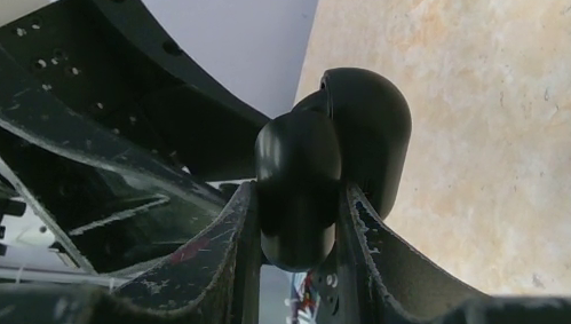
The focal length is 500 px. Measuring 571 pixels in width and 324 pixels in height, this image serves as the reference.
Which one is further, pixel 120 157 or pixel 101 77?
pixel 101 77

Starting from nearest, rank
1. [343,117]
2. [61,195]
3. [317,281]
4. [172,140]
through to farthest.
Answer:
[343,117] → [61,195] → [172,140] → [317,281]

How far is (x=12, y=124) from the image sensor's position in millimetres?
166

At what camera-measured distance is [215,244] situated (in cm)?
10.1

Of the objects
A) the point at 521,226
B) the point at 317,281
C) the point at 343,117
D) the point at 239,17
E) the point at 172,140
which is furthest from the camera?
the point at 239,17

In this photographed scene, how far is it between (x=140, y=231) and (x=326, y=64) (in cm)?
50.8

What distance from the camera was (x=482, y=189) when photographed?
32.5cm

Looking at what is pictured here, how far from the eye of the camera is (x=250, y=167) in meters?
0.21

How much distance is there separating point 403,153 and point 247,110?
0.248 ft

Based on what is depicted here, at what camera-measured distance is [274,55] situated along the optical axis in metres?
0.81

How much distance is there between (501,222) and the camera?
30.4 centimetres

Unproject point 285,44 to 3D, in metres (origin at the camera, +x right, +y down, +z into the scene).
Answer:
(0.000, -0.195, 0.807)

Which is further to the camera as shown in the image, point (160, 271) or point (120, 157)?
point (120, 157)

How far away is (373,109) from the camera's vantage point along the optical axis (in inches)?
5.17

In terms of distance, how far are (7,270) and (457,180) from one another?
71.6 centimetres

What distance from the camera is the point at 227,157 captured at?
0.21m

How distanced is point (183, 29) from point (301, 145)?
0.69 metres

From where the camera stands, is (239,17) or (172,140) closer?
(172,140)

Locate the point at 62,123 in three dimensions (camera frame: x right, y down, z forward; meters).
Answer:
(-0.076, -0.013, 0.172)

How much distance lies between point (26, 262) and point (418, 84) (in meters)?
0.68

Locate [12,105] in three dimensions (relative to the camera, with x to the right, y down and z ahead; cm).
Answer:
(-9.1, -1.9, 17.0)

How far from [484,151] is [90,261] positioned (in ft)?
0.82

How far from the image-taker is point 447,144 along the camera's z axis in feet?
1.21
